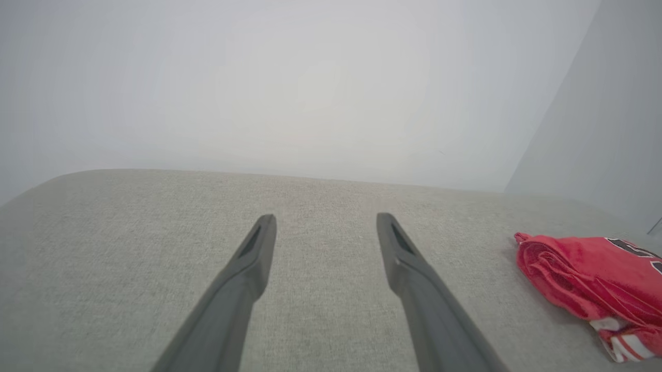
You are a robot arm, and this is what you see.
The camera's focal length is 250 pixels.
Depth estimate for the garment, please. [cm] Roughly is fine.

Relative to the camera, the garment sits at a depth of 24 cm.

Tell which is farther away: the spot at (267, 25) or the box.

I'd need a view that shows the box, and this one doesn't.

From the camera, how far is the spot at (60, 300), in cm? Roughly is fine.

Measured from the camera, the spot at (60, 300) is 19 cm away.

